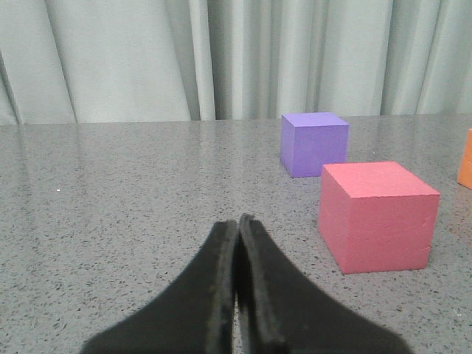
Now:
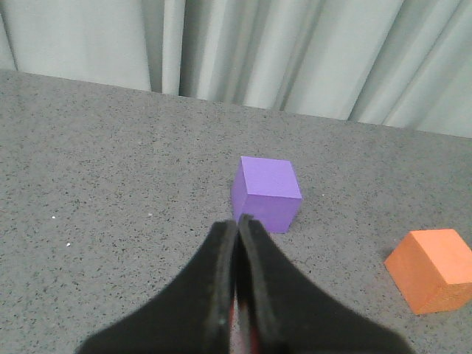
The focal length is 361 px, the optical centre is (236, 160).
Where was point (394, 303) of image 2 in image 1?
out of view
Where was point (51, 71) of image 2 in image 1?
[105, 118]
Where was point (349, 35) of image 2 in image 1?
[356, 32]
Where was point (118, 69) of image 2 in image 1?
[161, 105]
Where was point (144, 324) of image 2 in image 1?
on the gripper
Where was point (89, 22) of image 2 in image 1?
[134, 66]
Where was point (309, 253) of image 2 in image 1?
hidden
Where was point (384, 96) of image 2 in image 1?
[408, 83]
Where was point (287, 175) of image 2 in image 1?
[330, 117]
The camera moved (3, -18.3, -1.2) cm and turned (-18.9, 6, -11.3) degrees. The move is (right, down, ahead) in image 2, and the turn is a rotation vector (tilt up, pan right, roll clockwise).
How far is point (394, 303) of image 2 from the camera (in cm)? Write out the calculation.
In image 1: out of view, so can't triangulate
Depth by eye ~ 37.9 cm
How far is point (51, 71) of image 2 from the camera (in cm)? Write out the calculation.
In image 1: (105, 118)
Lens distortion: small
With the camera's turn undone = (105, 118) rotated by (18.9, -6, 11.3) degrees = (68, -52)
Parallax in y = -52 - 71 = -123 px
Pixels from centre = -52 - 160 = -212 px
Depth = (focal length * move down - pixels from centre * move ahead) / parallax = (361 * (-18.3) - (-212) * (-1.2)) / (-123) = (-6606.3 - 254.4) / (-123) = -6860.7 / (-123) = 55.8 cm
